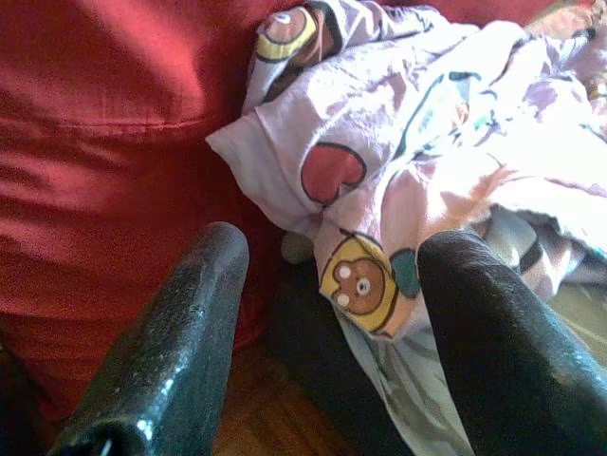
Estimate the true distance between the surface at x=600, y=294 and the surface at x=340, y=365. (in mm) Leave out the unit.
293
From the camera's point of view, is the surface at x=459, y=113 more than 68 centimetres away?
No
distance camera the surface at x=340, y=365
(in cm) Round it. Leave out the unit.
49
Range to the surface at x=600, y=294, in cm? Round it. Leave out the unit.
31
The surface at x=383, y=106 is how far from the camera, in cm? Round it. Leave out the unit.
34
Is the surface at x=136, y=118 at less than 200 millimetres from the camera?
No
